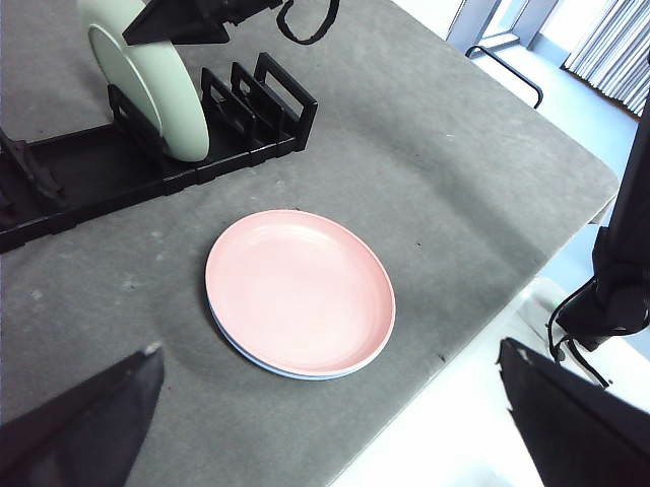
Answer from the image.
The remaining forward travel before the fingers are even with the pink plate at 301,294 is 34 centimeters.
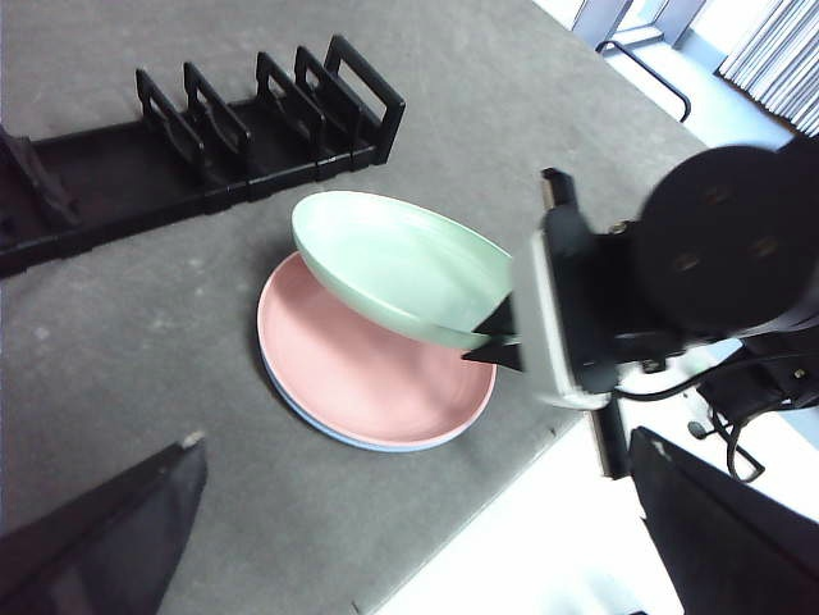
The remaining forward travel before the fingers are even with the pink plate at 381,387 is 31 centimeters.
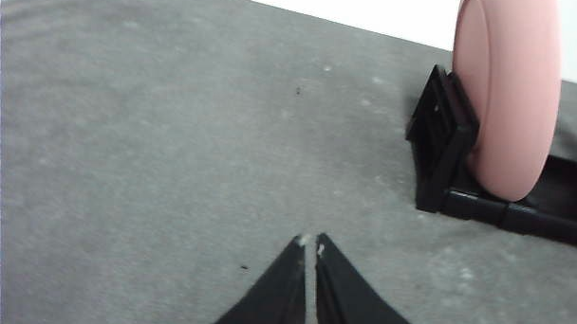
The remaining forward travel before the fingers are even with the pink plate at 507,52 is 16 centimeters.
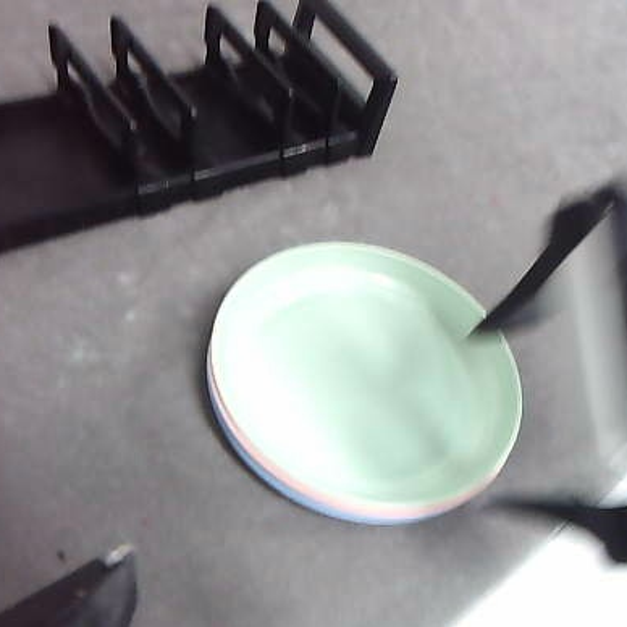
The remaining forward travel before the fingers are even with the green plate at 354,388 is 35 centimeters.
